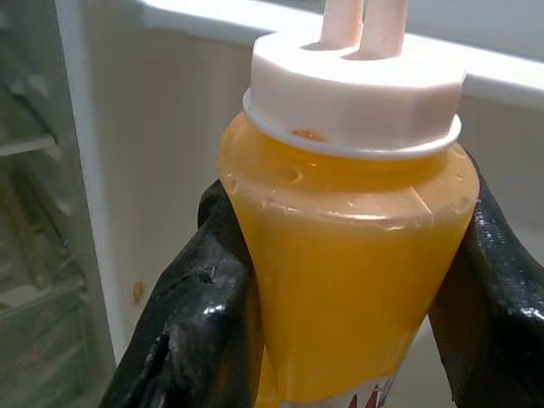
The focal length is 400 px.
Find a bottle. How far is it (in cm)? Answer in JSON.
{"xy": [348, 178], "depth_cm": 5.7}
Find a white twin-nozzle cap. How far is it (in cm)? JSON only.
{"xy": [339, 91], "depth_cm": 5.4}
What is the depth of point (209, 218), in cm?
6.6
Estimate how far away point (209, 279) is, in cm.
5.7
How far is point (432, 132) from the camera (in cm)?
6.0
